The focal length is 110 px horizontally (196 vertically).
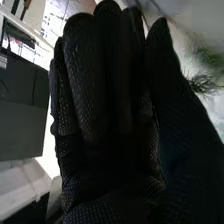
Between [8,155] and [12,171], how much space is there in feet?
9.636

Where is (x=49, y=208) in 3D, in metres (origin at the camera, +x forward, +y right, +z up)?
(2.883, -1.637, -1.410)

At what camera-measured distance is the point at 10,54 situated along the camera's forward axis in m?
0.591

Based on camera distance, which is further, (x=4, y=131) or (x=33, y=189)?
(x=33, y=189)

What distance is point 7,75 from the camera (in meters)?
0.591

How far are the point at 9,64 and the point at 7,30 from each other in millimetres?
97

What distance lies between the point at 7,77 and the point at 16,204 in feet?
8.155

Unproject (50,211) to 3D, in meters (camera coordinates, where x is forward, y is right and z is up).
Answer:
(2.902, -1.622, -1.463)

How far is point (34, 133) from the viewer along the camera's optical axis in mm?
745

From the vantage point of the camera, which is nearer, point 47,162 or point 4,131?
point 4,131

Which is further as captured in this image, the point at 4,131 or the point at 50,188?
the point at 50,188

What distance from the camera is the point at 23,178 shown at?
2.786 meters

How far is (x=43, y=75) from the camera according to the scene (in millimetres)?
741

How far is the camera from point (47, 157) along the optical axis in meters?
3.094

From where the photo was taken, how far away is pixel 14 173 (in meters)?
2.763

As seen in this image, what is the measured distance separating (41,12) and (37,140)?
1480 mm

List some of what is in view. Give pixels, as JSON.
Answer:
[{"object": "fine sprig", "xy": [202, 83]}]

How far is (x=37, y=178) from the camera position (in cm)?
299.2
